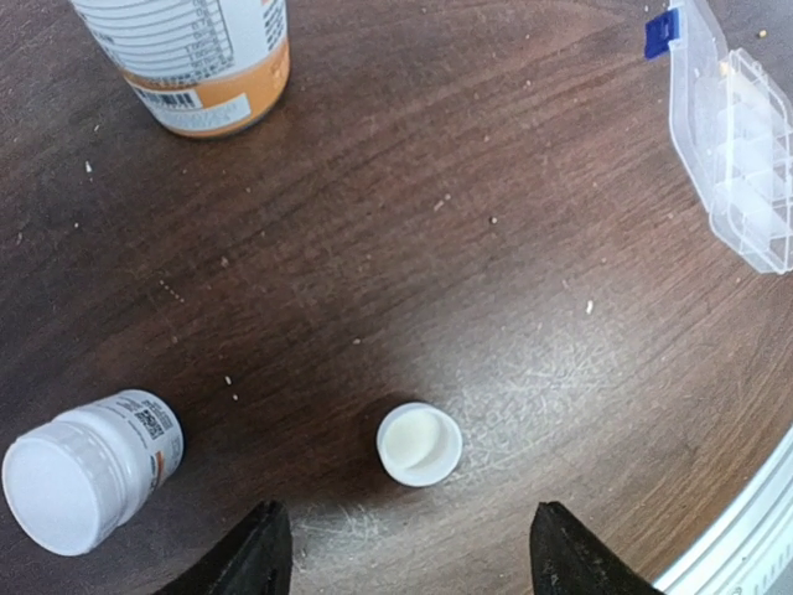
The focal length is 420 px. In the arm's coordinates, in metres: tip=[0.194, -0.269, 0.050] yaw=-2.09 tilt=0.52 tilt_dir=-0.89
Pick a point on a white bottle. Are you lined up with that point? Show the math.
White bottle: pixel (81, 471)
Going straight down, the gripper lands at: (391, 483)
Gap right in the image ≈ -0.074 m
Gap up in the image ≈ 0.016 m
Image right, in the arm's axes = (cos(yaw), sin(yaw)) = (cos(-2.09), sin(-2.09)) = (-0.496, -0.868)
Image up, in the arm's axes = (-sin(yaw), cos(yaw)) = (0.868, -0.496)
Move = gap right × image right + gap up × image up = -0.074 × (-0.496, -0.868) + 0.016 × (0.868, -0.496) = (0.051, 0.056) m
Target = tip + move = (0.194, -0.269) + (0.051, 0.056) = (0.245, -0.213) m
Distance to move = √(0.051² + 0.056²) = 0.076 m
Lined up (within 0.02 m)? 0.076 ≥ 0.02, so no
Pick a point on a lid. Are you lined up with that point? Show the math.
Lid: pixel (419, 440)
Going straight down, the gripper lands at: (391, 483)
Gap right in the image ≈ 0.010 m
Gap up in the image ≈ 0.013 m
Image right, in the arm's axes = (cos(yaw), sin(yaw)) = (cos(-2.09), sin(-2.09)) = (-0.496, -0.868)
Image up, in the arm's axes = (-sin(yaw), cos(yaw)) = (0.868, -0.496)
Move = gap right × image right + gap up × image up = 0.010 × (-0.496, -0.868) + 0.013 × (0.868, -0.496) = (0.006, -0.015) m
Target = tip + move = (0.194, -0.269) + (0.006, -0.015) = (0.200, -0.284) m
Distance to move = √(0.006² + (-0.015)²) = 0.016 m
Lined up (within 0.02 m)? 0.016 < 0.02, so yes
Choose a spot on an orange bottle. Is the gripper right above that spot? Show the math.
Orange bottle: pixel (205, 62)
Going straight down, the gripper lands at: (391, 483)
Gap right in the image ≈ -0.053 m
Gap up in the image ≈ 0.111 m
Image right, in the arm's axes = (cos(yaw), sin(yaw)) = (cos(-2.09), sin(-2.09)) = (-0.496, -0.868)
Image up, in the arm's axes = (-sin(yaw), cos(yaw)) = (0.868, -0.496)
Move = gap right × image right + gap up × image up = -0.053 × (-0.496, -0.868) + 0.111 × (0.868, -0.496) = (0.123, -0.009) m
Target = tip + move = (0.194, -0.269) + (0.123, -0.009) = (0.317, -0.278) m
Distance to move = √(0.123² + (-0.009)²) = 0.123 m
Lined up (within 0.02 m)? 0.123 ≥ 0.02, so no
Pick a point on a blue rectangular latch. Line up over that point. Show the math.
Blue rectangular latch: pixel (662, 30)
Going straight down, the gripper lands at: (391, 483)
Gap right in the image ≈ 0.114 m
Gap up in the image ≈ 0.179 m
Image right, in the arm's axes = (cos(yaw), sin(yaw)) = (cos(-2.09), sin(-2.09)) = (-0.496, -0.868)
Image up, in the arm's axes = (-sin(yaw), cos(yaw)) = (0.868, -0.496)
Move = gap right × image right + gap up × image up = 0.114 × (-0.496, -0.868) + 0.179 × (0.868, -0.496) = (0.099, -0.188) m
Target = tip + move = (0.194, -0.269) + (0.099, -0.188) = (0.293, -0.457) m
Distance to move = √(0.099² + (-0.188)²) = 0.212 m
Lined up before the move (within 0.02 m)? 0.212 ≥ 0.02, so no
